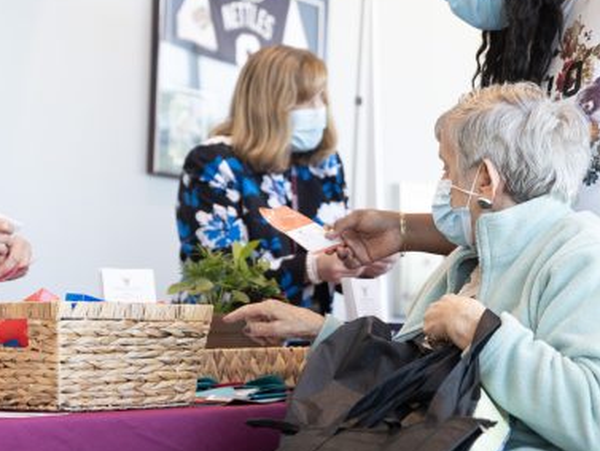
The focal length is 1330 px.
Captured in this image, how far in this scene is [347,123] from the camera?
6081 mm

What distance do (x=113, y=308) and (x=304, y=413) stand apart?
328 mm

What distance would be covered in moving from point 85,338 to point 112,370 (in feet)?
0.24

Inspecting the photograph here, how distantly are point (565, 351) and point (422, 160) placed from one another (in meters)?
4.78

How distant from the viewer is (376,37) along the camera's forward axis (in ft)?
18.1

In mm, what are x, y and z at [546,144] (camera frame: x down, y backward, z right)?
(-122, -2011, 371)

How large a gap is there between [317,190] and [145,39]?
5.22 ft

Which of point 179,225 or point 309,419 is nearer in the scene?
point 309,419

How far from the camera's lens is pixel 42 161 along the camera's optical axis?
16.1 ft

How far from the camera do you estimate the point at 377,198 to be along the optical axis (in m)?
5.39

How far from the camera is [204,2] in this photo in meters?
5.45

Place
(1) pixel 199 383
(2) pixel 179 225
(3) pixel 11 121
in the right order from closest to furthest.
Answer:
(1) pixel 199 383 < (2) pixel 179 225 < (3) pixel 11 121

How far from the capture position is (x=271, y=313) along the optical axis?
2.50m

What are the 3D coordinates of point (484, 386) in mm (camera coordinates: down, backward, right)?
(216, -1803, 248)

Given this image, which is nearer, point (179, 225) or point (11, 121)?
point (179, 225)

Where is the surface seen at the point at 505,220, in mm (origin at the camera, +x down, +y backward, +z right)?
(-7, -1969, 302)

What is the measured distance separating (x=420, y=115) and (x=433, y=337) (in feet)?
15.6

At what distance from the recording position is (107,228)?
5160 millimetres

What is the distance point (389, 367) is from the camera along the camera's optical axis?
189 cm

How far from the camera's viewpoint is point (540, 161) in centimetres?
200

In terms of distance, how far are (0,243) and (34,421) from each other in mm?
620

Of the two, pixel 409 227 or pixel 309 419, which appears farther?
pixel 409 227

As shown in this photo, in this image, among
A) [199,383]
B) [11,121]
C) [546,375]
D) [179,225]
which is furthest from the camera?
[11,121]
